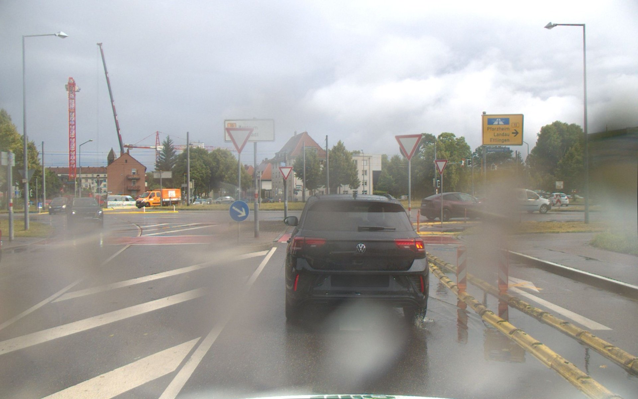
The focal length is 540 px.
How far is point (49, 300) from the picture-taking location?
27.2 feet

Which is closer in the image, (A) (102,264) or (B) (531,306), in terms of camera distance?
(B) (531,306)

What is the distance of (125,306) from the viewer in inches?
295

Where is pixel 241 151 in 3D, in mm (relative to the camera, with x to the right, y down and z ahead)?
(-2397, -1232, 15469)

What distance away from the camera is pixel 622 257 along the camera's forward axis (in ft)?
40.0

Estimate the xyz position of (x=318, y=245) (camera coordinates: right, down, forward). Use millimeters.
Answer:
(-60, 536, 6117)

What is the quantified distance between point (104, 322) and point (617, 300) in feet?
23.7

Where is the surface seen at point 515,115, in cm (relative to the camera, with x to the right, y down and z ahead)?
(704, -283, 1971)

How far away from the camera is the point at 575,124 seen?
62.5ft

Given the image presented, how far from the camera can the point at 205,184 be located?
15.3 metres

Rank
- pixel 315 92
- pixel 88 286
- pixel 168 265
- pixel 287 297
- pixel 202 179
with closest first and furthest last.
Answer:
pixel 287 297, pixel 88 286, pixel 168 265, pixel 202 179, pixel 315 92

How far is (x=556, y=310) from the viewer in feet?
25.4

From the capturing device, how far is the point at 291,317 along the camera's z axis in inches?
236

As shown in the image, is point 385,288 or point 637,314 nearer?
point 385,288

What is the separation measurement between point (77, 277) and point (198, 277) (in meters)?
2.67

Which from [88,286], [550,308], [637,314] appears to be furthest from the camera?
[88,286]

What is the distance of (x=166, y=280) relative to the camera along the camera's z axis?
10.0 m

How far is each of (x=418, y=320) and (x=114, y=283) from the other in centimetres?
629

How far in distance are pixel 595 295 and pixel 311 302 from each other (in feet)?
17.1

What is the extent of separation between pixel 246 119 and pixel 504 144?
9.55m

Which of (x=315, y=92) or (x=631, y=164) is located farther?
(x=631, y=164)

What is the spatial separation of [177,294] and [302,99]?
12.2m

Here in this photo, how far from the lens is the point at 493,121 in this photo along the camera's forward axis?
1980cm
